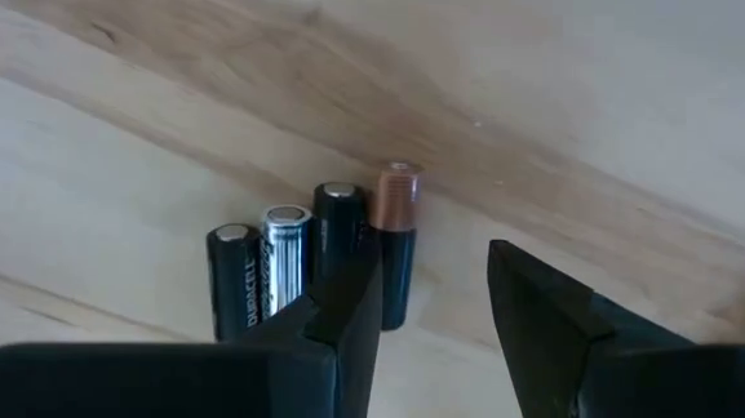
To get the tool pointing straight at the battery at (285, 218), which way do I go and by how much?
4.0 centimetres to the left, 0.9 centimetres up.

How far forward must the end effector still travel before its fingertips draw even with the battery at (285, 218)?
0.8 centimetres.

